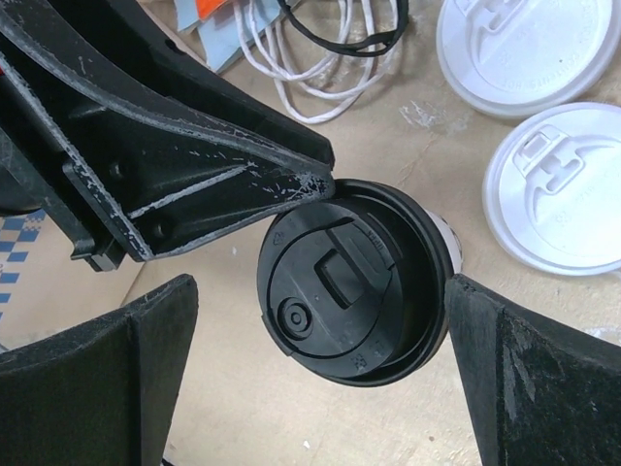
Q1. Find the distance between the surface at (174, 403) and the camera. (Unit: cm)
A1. About 12.6 centimeters.

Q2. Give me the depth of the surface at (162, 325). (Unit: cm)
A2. Around 11.7 centimeters.

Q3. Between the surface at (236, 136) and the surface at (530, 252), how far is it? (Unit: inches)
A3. Best guess: 6.3 inches.

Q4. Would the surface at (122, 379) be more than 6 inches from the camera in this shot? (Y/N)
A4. N.

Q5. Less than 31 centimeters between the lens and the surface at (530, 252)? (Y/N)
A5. Y.

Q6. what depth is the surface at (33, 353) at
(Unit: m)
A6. 0.081 meters from the camera.

